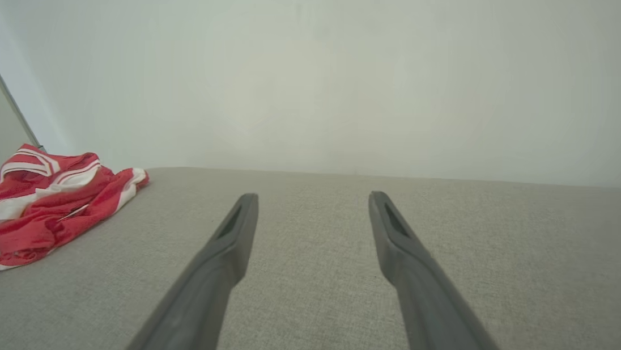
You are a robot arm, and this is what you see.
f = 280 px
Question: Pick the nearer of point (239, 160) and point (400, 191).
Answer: point (400, 191)

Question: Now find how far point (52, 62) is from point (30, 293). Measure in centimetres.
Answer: 82.7

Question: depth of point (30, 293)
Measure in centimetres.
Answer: 27.7

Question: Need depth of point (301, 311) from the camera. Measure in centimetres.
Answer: 19.8

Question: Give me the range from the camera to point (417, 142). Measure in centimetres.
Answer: 49.2

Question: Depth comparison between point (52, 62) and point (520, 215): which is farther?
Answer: point (52, 62)

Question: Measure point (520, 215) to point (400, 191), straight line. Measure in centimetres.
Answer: 12.5

